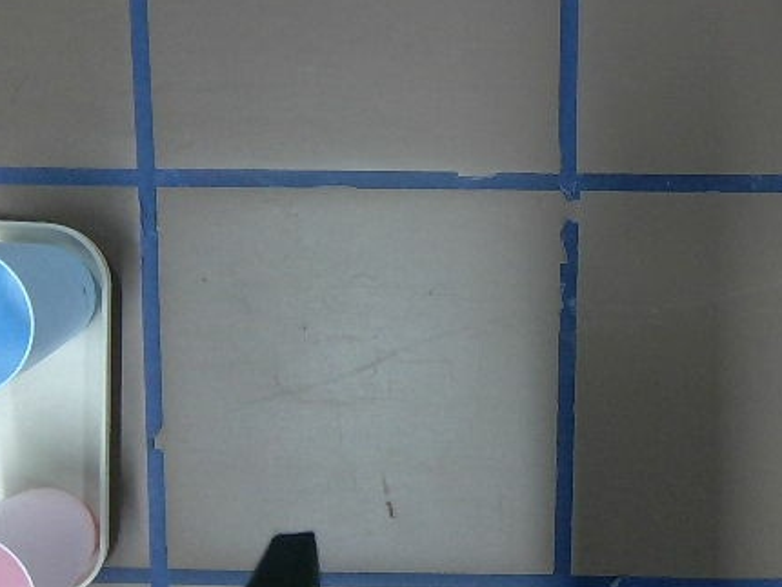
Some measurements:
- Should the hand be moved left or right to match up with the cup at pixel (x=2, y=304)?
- Left
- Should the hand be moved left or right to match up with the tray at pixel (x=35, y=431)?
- Left
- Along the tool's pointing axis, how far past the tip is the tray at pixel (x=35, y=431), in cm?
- 32.6 centimeters
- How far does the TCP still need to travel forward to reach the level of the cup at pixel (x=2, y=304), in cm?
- 30.0 centimeters
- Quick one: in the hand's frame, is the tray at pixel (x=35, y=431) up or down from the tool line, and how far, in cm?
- 9.1 centimeters down
